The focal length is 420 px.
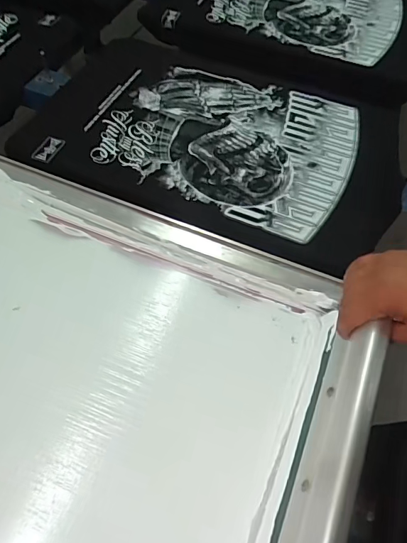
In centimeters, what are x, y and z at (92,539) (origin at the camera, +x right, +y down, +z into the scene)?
(-11.3, 27.4, 43.0)

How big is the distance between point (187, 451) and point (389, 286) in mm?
290

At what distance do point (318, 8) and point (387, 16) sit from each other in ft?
0.53

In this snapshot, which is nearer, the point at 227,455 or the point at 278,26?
the point at 227,455

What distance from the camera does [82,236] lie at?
2.078 ft

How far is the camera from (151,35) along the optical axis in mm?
1022

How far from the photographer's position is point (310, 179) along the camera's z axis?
0.71 meters

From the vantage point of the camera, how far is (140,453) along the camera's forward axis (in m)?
0.47

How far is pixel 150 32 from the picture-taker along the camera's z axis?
3.340ft

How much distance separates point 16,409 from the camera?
500mm

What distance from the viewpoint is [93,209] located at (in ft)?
2.05

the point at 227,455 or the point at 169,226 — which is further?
the point at 169,226

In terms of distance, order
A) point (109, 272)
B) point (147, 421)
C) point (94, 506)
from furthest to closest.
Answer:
point (109, 272)
point (147, 421)
point (94, 506)

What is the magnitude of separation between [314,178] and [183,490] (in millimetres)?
514

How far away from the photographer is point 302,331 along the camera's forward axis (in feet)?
1.82

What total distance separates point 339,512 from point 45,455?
1.032 feet

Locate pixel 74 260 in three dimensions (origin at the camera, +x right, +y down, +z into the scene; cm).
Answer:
(-18.6, -1.5, 60.7)

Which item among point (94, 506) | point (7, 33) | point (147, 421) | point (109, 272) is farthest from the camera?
point (7, 33)

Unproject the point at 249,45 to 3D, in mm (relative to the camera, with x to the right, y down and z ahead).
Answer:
(103, -503, 922)

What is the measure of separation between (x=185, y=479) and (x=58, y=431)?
155 millimetres

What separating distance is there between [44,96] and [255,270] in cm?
58.1

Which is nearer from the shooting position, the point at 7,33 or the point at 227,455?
the point at 227,455

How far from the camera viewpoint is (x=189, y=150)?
73.8 cm
